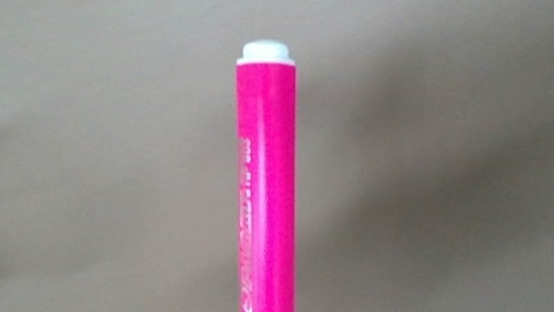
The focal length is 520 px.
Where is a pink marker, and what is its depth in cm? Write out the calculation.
Pixel: (266, 68)
Edges: (239, 222), (294, 222)
Size in pixels = 294 − 239 = 55 px
Physical size ≈ 1.4 cm
Depth = focal length × physical size ÷ size in pixels = 520 × 1.4 ÷ 55 = 13.2 cm
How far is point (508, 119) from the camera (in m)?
0.246
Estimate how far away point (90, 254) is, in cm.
29.0
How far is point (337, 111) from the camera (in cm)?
25.2
